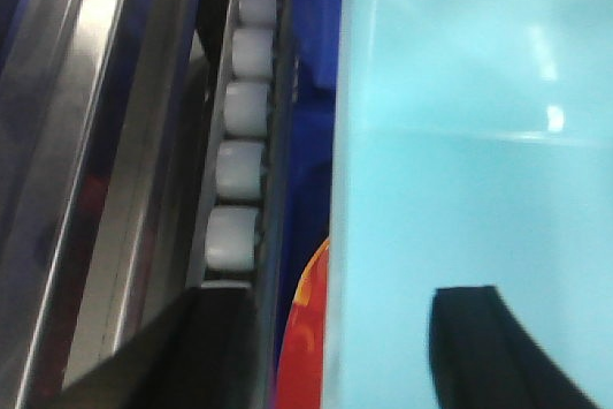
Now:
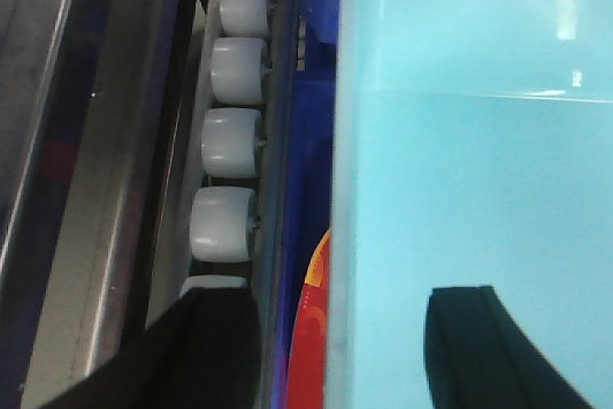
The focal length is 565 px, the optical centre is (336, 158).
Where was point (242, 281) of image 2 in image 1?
[246, 285]
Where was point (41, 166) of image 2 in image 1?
[84, 187]
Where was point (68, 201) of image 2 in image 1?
[102, 216]
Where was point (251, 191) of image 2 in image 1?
[257, 210]
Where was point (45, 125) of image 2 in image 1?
[88, 152]
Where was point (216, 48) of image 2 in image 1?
[228, 91]
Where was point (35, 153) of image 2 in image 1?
[79, 176]
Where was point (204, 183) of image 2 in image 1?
[216, 204]
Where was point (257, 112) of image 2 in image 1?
[262, 144]
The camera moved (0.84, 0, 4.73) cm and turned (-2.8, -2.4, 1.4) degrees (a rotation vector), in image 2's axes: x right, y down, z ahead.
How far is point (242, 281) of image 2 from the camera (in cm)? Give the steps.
In image 1: (246, 285)
Lens distortion: small
Without the rotation = (246, 285) rotated by (2.8, 2.4, -1.4) degrees = (274, 257)
Disparity in x = 274 - 242 = 32 px
Pixels from centre = 274 - 336 = -62 px
Depth = (focal length * move right - pixels from centre * move ahead) / disparity = (565 * 0.84 - (-62) * 4.73) / 32 = (474.6 - (-293.26)) / 32 = 767.86 / 32 = 24.0 cm
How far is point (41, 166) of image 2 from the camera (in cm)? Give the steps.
In image 1: (84, 187)
Lens distortion: small
Without the rotation = (84, 187) rotated by (2.8, 2.4, -1.4) degrees = (113, 165)
Disparity in x = 113 - 41 = 72 px
Pixels from centre = 113 - 336 = -223 px
Depth = (focal length * move right - pixels from centre * move ahead) / disparity = (565 * 0.84 - (-223) * 4.73) / 72 = (474.6 - (-1054.79)) / 72 = 1529.39 / 72 = 21.2 cm
